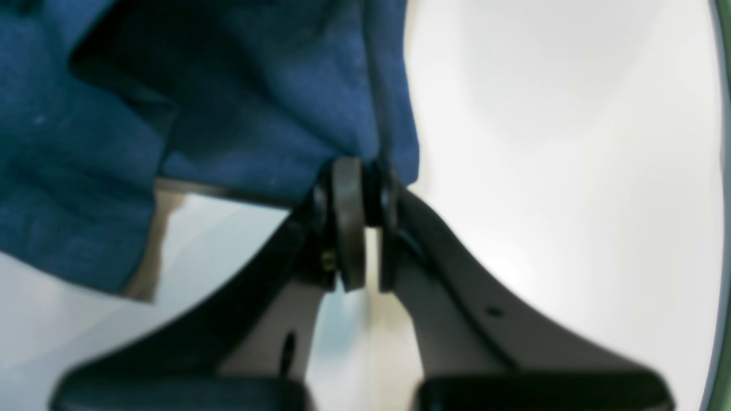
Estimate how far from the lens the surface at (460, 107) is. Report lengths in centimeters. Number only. 13.6
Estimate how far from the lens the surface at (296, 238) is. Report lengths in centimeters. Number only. 8.0
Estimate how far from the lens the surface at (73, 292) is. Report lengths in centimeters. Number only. 11.1
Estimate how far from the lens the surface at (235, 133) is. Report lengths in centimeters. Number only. 11.9
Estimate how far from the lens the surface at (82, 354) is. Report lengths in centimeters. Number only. 10.9
